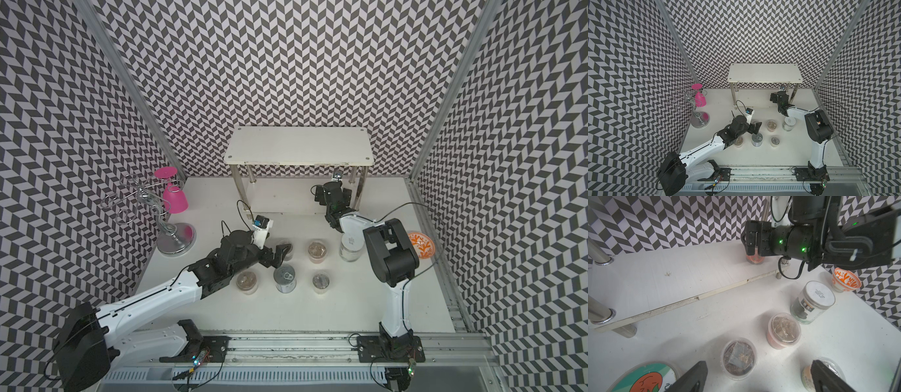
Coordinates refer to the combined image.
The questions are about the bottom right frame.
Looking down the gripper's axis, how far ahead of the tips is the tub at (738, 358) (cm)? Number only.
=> 7.4
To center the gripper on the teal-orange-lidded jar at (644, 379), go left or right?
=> left
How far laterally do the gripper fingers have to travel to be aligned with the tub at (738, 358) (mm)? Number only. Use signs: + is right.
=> -29
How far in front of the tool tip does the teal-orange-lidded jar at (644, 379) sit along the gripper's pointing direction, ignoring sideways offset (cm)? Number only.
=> 2.4
